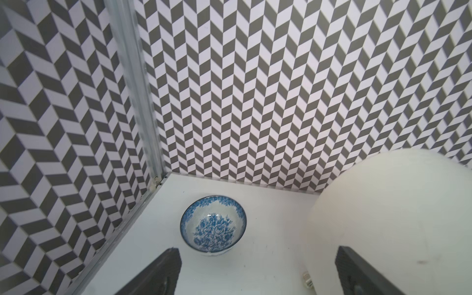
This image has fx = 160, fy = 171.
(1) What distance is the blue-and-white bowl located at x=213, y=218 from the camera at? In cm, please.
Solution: 36.6 cm
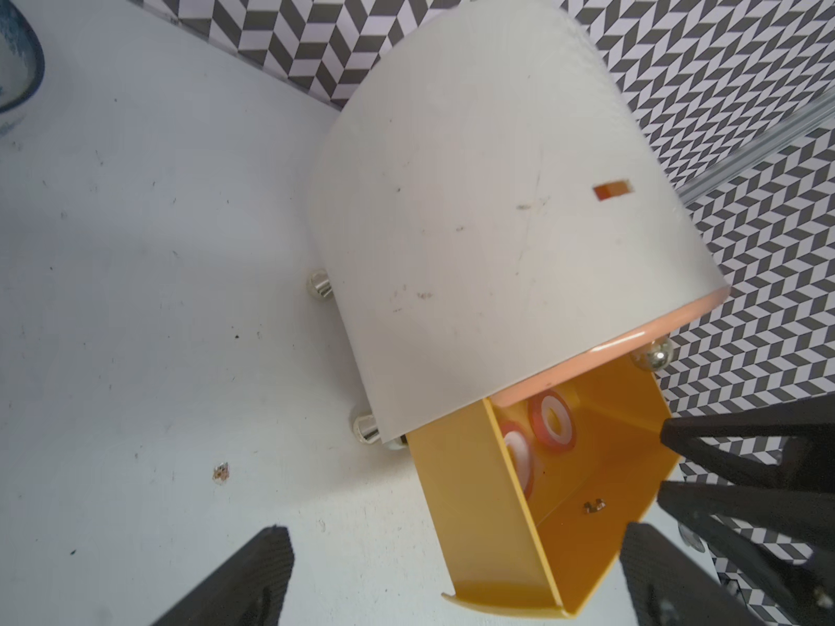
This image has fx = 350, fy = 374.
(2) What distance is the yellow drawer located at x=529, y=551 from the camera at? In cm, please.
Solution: 15.6 cm
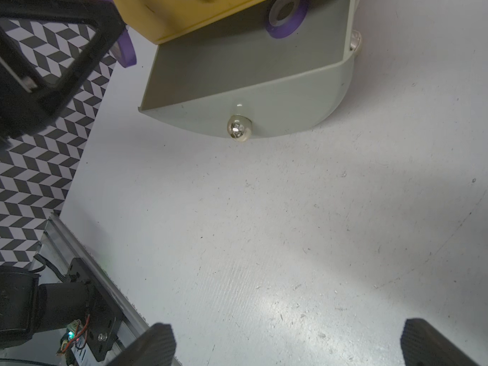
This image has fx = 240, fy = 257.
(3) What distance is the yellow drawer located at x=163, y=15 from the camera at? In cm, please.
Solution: 20.1 cm
